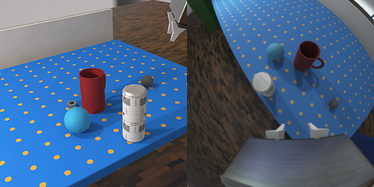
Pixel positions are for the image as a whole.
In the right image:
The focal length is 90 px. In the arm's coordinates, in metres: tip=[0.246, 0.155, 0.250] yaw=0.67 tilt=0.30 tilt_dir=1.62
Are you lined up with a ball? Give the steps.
Ball: at (333, 103)
Where the gripper would land: (285, 111)
Gap right in the picture ≈ 0.180 m
Gap up in the picture ≈ 0.018 m
Picture right, in the arm's axes = (cos(yaw), sin(yaw)) = (cos(0.67), sin(0.67)) = (0.784, 0.621)
Picture up, in the arm's axes = (-sin(yaw), cos(yaw)) = (-0.621, 0.784)
Move = gap right * picture right + gap up * picture up = 0.180 * (0.784, 0.621) + 0.018 * (-0.621, 0.784) = (0.130, 0.126) m
Goal = tip + move = (0.246, 0.155) + (0.130, 0.126) = (0.376, 0.281) m
Length of the move = sqrt(0.130^2 + 0.126^2) = 0.181 m
Lined up (within 0.02 m)? 0.181 >= 0.02, so no
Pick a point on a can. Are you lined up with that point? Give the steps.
Can: at (263, 84)
Where the gripper would land: (285, 111)
Gap right in the picture ≈ -0.059 m
Gap up in the picture ≈ 0.076 m
Picture right, in the arm's axes = (cos(yaw), sin(yaw)) = (cos(0.67), sin(0.67)) = (0.784, 0.621)
Picture up, in the arm's axes = (-sin(yaw), cos(yaw)) = (-0.621, 0.784)
Move = gap right * picture right + gap up * picture up = -0.059 * (0.784, 0.621) + 0.076 * (-0.621, 0.784) = (-0.093, 0.023) m
Goal = tip + move = (0.246, 0.155) + (-0.093, 0.023) = (0.153, 0.178) m
Length of the move = sqrt((-0.093)^2 + 0.023^2) = 0.096 m
Lined up (within 0.02 m)? 0.096 >= 0.02, so no
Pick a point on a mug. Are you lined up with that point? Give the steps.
Mug: at (310, 52)
Where the gripper would land: (285, 111)
Gap right in the picture ≈ 0.091 m
Gap up in the picture ≈ 0.211 m
Picture right, in the arm's axes = (cos(yaw), sin(yaw)) = (cos(0.67), sin(0.67)) = (0.784, 0.621)
Picture up, in the arm's axes = (-sin(yaw), cos(yaw)) = (-0.621, 0.784)
Move = gap right * picture right + gap up * picture up = 0.091 * (0.784, 0.621) + 0.211 * (-0.621, 0.784) = (-0.060, 0.222) m
Goal = tip + move = (0.246, 0.155) + (-0.060, 0.222) = (0.186, 0.377) m
Length of the move = sqrt((-0.060)^2 + 0.222^2) = 0.230 m
Lined up (within 0.02 m)? 0.230 >= 0.02, so no
